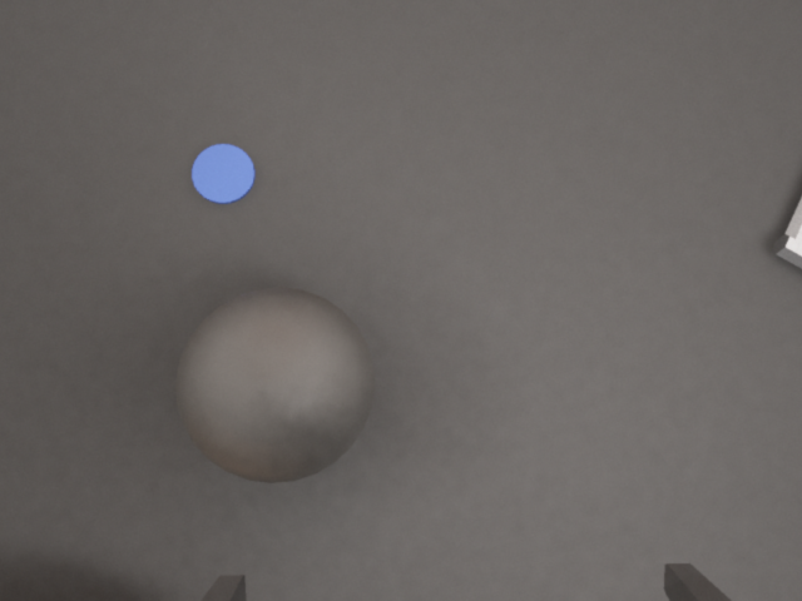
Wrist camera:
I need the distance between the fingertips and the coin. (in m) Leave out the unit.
0.152
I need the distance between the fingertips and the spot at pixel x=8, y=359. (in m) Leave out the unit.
0.164
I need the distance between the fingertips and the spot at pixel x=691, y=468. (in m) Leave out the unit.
0.116
